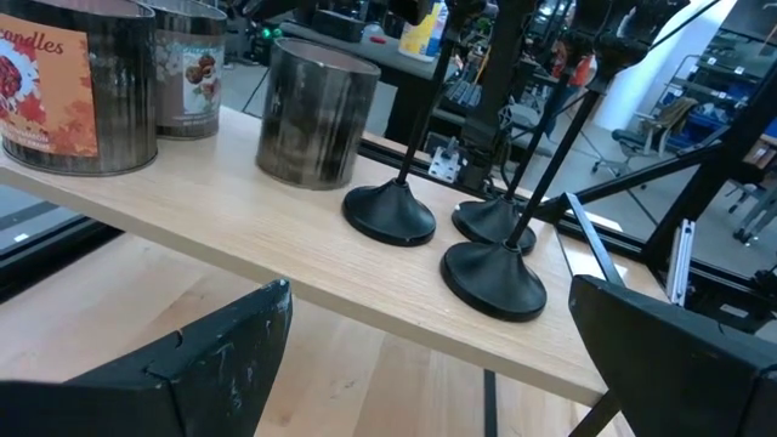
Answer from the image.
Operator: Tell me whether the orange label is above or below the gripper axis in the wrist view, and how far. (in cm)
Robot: up: 4.3 centimeters
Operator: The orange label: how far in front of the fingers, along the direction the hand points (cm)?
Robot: about 10.7 centimeters
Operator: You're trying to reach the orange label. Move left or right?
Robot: left
